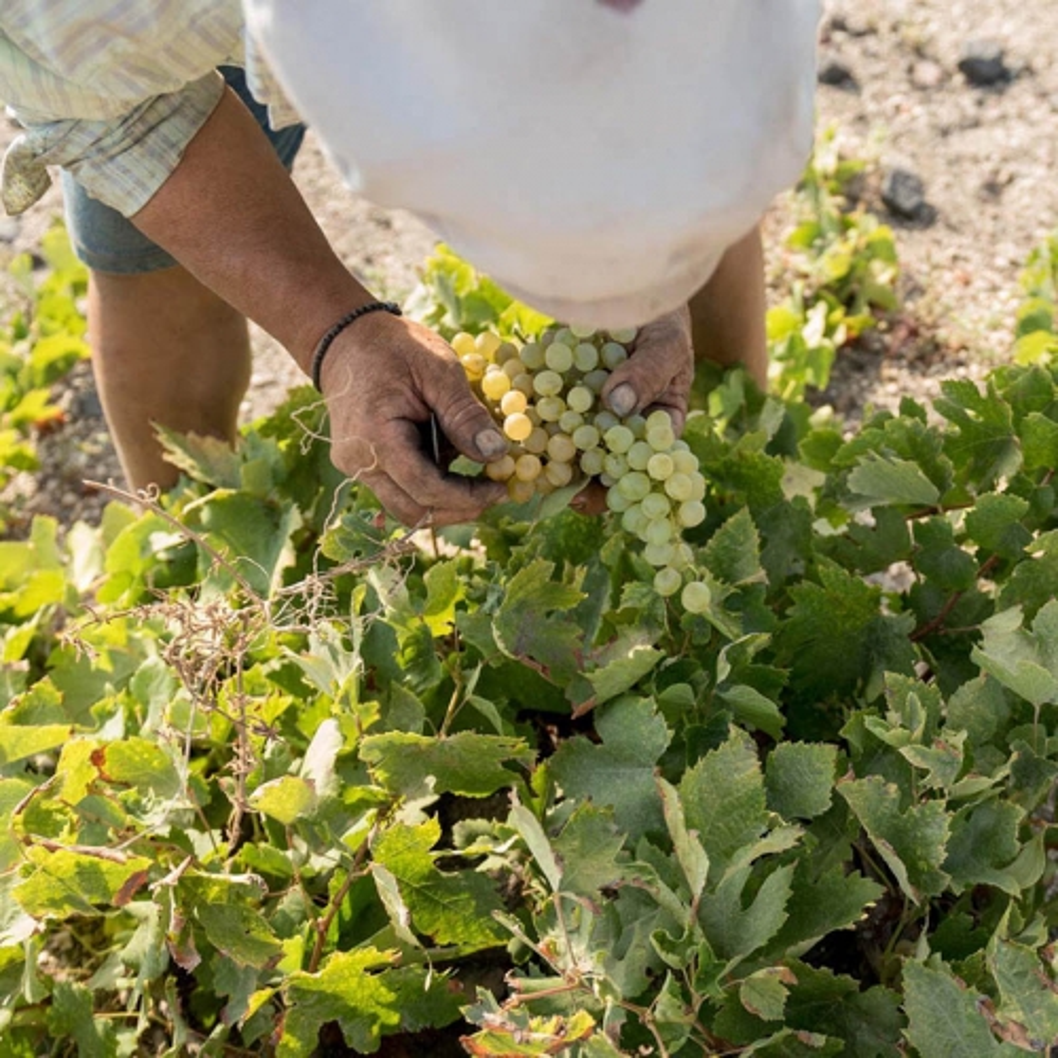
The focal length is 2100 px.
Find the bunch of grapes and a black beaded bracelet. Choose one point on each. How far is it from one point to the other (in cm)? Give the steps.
Bunch of grapes: at (591, 441), depth: about 135.9 cm
Black beaded bracelet: at (341, 326), depth: about 141.1 cm
Offset in the image plane: about 18.4 cm
Depth offset = 141.1 - 135.9 = 5.2 cm
Distance = sqrt(offset in the image plane^2 + depth offset^2) = sqrt(18.4^2 + 5.2^2) = 19.1 cm
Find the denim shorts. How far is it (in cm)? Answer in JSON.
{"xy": [121, 233], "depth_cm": 164.0}
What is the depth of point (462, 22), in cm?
103.4
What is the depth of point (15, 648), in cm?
168.3
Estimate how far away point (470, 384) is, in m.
1.397
